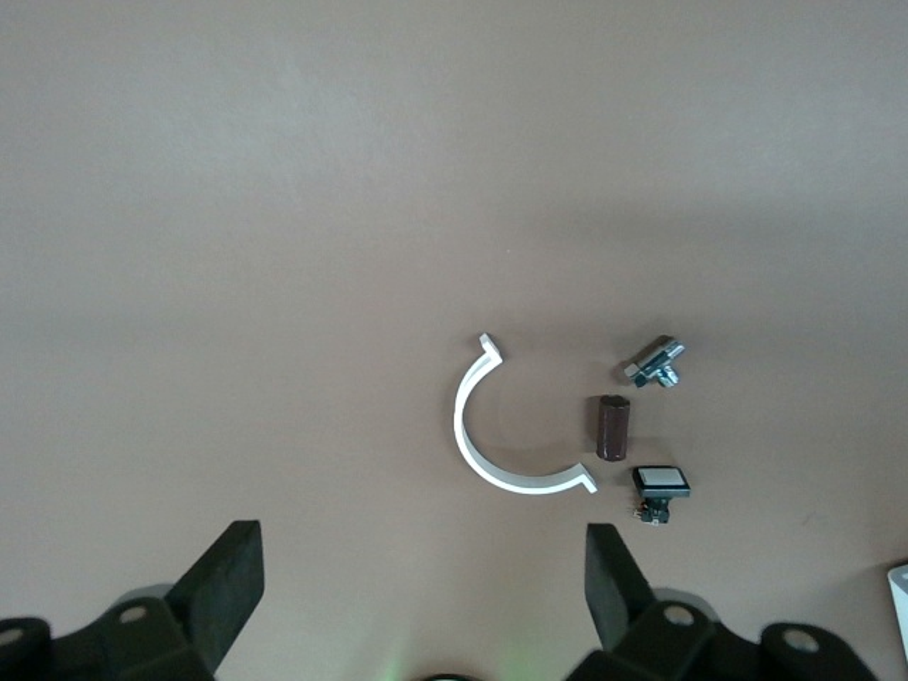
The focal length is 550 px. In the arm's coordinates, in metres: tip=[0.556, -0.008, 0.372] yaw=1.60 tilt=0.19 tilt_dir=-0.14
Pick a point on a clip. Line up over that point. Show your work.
Clip: pixel (493, 471)
Where the gripper would land: (459, 303)
Error right in the image ≈ 0.032 m
Error up in the image ≈ -0.176 m
Image right, in the arm's axes = (cos(yaw), sin(yaw)) = (cos(1.60), sin(1.60)) = (-0.029, 1.000)
Image up, in the arm's axes = (-sin(yaw), cos(yaw)) = (-1.000, -0.029)
Move = error right × image right + error up × image up = 0.032 × (-0.029, 1.000) + (-0.176) × (-1.000, -0.029) = (0.175, 0.037) m
New position = tip + move = (0.556, -0.008) + (0.175, 0.037) = (0.731, 0.029) m
Distance to move = √(0.175² + 0.037²) = 0.179 m
Lined up before the move (within 0.02 m)? 0.179 ≥ 0.02, so no
